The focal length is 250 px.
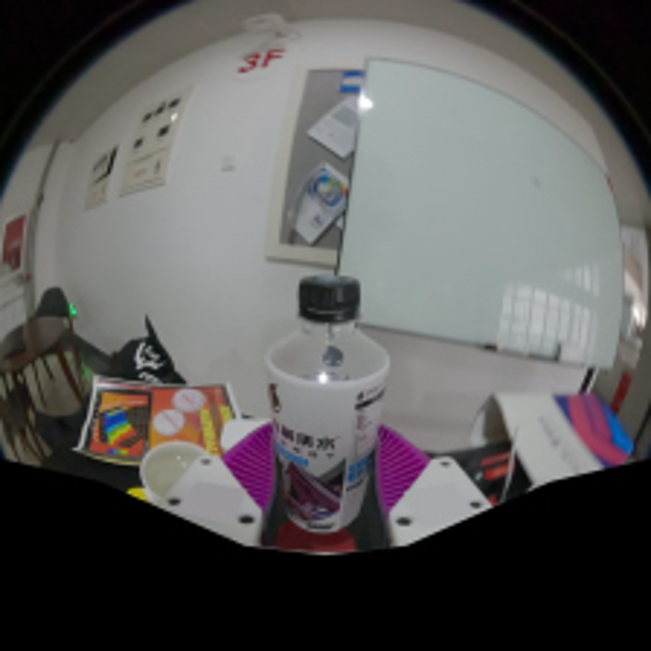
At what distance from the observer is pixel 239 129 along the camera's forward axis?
897 mm

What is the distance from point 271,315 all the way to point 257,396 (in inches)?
18.20

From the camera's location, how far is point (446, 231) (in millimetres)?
523

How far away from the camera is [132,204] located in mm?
1095

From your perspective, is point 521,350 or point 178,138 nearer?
point 521,350

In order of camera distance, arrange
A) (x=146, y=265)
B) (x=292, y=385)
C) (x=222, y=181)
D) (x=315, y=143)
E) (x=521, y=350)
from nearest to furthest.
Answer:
(x=292, y=385), (x=521, y=350), (x=315, y=143), (x=222, y=181), (x=146, y=265)

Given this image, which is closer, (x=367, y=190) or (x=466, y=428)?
(x=367, y=190)

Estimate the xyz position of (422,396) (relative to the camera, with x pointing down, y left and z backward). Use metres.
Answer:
(0.334, -0.450, -1.089)

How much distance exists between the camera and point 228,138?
0.916 meters

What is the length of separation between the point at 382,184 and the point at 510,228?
1.152 ft

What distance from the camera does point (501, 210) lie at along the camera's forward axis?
1.580 ft

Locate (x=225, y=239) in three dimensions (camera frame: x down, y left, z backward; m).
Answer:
(-0.393, 0.466, -1.068)

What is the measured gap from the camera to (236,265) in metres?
1.094

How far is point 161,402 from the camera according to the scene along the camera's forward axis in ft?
1.210

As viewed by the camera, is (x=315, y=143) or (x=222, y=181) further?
(x=222, y=181)

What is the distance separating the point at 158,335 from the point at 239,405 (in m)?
0.661

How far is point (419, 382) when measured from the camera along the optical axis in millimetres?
1071

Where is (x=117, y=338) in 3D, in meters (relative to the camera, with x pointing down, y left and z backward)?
(0.105, 1.570, -1.421)

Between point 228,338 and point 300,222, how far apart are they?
661 millimetres

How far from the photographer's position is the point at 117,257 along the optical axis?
1219 mm

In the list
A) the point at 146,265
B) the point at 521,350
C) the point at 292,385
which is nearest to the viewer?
the point at 292,385

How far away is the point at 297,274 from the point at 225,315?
1.385ft

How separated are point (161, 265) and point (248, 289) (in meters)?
0.586
